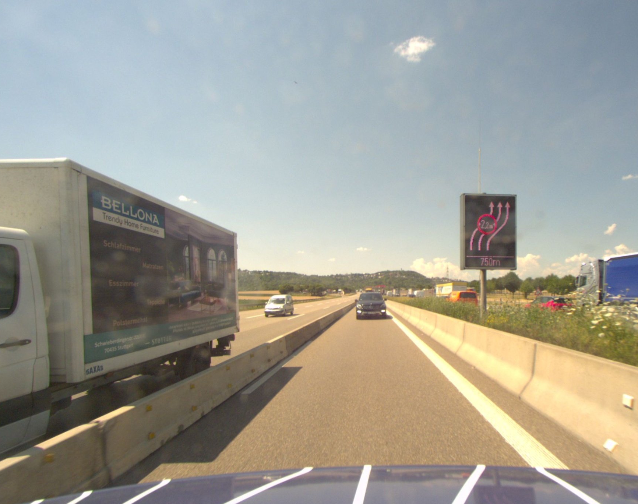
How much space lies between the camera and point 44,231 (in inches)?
157

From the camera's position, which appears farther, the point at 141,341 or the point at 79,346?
the point at 141,341

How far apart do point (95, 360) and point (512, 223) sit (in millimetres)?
11031

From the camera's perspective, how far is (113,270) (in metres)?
4.32

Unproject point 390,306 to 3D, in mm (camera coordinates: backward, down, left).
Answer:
(-35502, 5960, -8012)

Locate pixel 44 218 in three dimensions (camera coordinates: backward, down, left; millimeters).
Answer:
(-4015, -300, 2771)

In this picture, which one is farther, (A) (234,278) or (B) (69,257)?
(A) (234,278)

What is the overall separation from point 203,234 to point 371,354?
5.20 meters

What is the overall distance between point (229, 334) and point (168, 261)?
8.04 ft

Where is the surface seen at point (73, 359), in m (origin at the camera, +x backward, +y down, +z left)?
(-3.79, 1.15, 2.51)

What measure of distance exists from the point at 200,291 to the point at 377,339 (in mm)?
7397

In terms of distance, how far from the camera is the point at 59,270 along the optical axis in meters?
3.93

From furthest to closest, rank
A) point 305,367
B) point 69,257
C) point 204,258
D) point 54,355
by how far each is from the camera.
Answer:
1. point 305,367
2. point 204,258
3. point 69,257
4. point 54,355

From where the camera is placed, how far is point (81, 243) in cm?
392

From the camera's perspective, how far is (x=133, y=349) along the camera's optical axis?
447 cm

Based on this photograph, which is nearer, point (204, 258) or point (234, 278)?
point (204, 258)

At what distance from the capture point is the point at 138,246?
190 inches

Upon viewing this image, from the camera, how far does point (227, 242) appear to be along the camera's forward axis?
24.7ft

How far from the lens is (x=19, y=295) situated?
3721mm

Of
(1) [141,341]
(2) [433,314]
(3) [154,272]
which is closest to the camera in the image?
(1) [141,341]

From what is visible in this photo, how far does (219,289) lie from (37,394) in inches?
144

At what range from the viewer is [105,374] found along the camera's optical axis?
4002 millimetres

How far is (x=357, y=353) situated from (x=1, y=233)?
745cm
